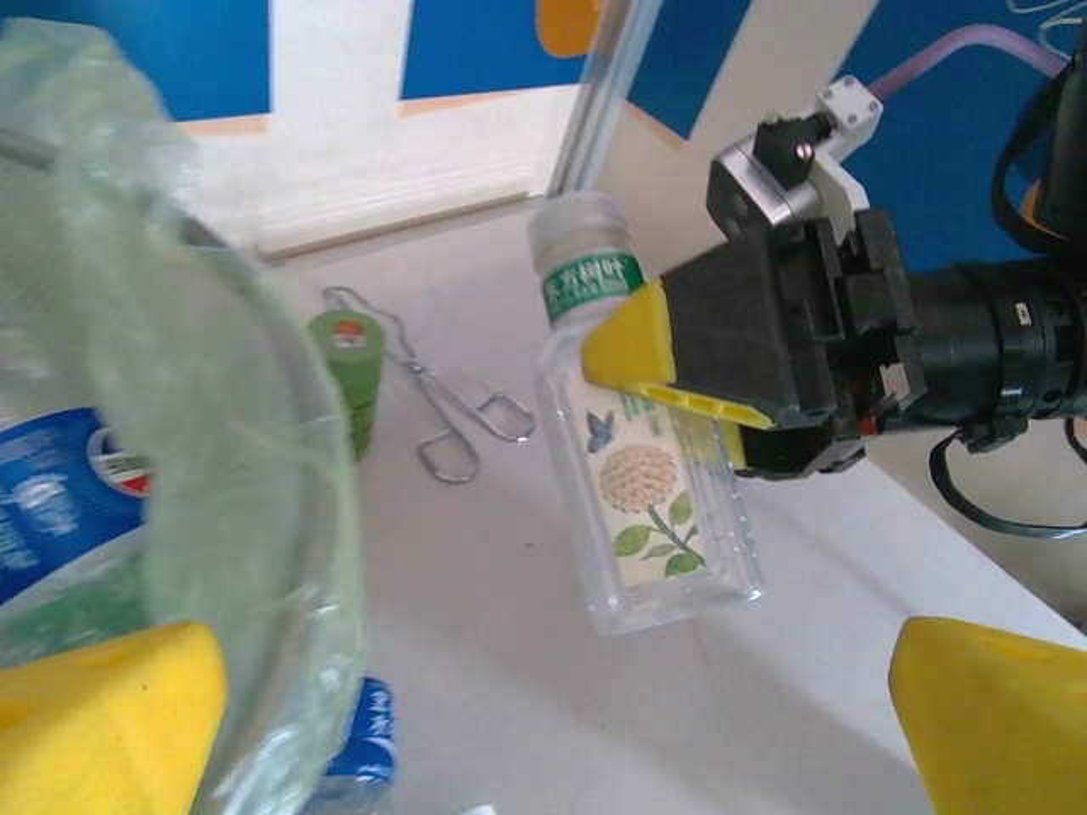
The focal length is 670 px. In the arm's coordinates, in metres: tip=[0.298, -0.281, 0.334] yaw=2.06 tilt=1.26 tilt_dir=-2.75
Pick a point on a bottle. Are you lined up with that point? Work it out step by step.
Bottle: pixel (647, 479)
Going straight down, the gripper lands: below the image
Gap right in the image ≈ 0.051 m
Gap up in the image ≈ 0.094 m
Image right, in the arm's axes = (cos(yaw), sin(yaw)) = (cos(2.06), sin(2.06)) = (-0.470, 0.883)
Image up, in the arm's axes = (-sin(yaw), cos(yaw)) = (-0.883, -0.470)
Move = gap right * image right + gap up * image up = 0.051 * (-0.470, 0.883) + 0.094 * (-0.883, -0.470) = (-0.107, 0.001) m
Target = tip + move = (0.298, -0.281) + (-0.107, 0.001) = (0.191, -0.280) m
Length of the move = sqrt((-0.107)^2 + 0.001^2) = 0.107 m
Lined up (within 0.02 m)? 0.107 >= 0.02, so no
